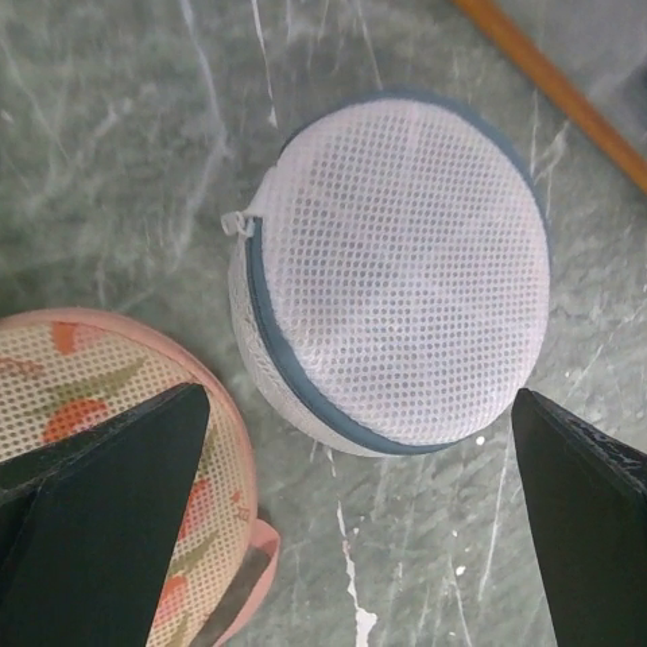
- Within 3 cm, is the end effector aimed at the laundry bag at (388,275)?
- No
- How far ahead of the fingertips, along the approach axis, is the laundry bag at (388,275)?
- 9.2 cm
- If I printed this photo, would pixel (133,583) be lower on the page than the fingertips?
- Yes
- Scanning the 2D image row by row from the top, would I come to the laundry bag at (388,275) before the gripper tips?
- Yes
